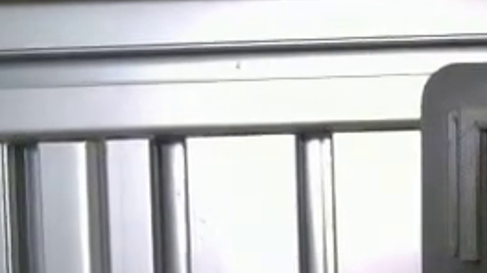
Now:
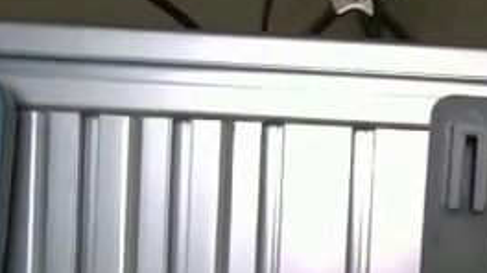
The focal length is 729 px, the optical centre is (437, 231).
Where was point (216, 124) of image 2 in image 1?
[78, 147]
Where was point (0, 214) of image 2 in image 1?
out of view
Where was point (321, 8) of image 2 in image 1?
hidden
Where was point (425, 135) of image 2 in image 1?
[414, 137]
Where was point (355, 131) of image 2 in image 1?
[302, 141]
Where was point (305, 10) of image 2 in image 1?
hidden
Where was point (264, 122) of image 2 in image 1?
[155, 138]
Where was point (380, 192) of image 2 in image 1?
[351, 236]
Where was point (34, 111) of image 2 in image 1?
out of view
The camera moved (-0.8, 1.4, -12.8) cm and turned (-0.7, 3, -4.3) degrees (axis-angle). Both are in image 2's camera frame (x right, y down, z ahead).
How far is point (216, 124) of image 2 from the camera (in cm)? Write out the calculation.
Match in image 1: (78, 147)
Lens distortion: small
With the camera's turn undone = (78, 147) rotated by (0.7, -3, 4.3) degrees = (37, 107)
Disparity in x = 37 - 216 = -179 px
Pixels from centre = 37 - 437 = -400 px
Depth = (focal length · move right - pixels from centre · move ahead) / disparity = (729 · (-0.8) - (-400) · (-12.8)) / (-179) = (-583.2 - 5120) / (-179) = -5703.2 / (-179) = 31.9 cm
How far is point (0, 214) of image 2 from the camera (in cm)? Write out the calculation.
Match in image 1: out of view, so can't triangulate
Depth ≈ 29.5 cm
